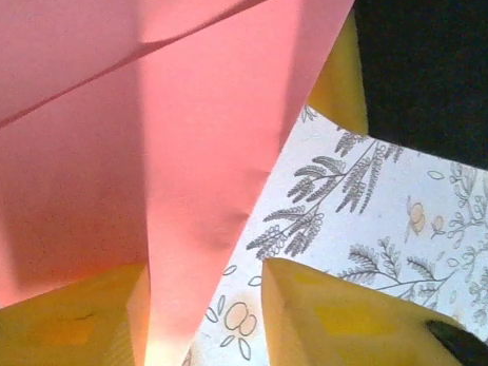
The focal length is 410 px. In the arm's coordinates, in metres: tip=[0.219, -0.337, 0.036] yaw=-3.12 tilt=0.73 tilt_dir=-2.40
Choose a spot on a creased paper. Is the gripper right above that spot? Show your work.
Creased paper: pixel (121, 88)
Where the gripper would land: (182, 268)
Error right in the picture ≈ -0.018 m
Error up in the picture ≈ 0.043 m
Picture right, in the arm's axes = (cos(yaw), sin(yaw)) = (cos(-3.12), sin(-3.12)) = (-1.000, -0.022)
Picture up, in the arm's axes = (-sin(yaw), cos(yaw)) = (0.022, -1.000)
Move = error right * picture right + error up * picture up = -0.018 * (-1.000, -0.022) + 0.043 * (0.022, -1.000) = (0.019, -0.043) m
Goal = tip + move = (0.219, -0.337) + (0.019, -0.043) = (0.238, -0.380) m
Length of the move = sqrt(0.019^2 + (-0.043)^2) = 0.047 m
Lined up (within 0.02 m)? 0.047 >= 0.02, so no
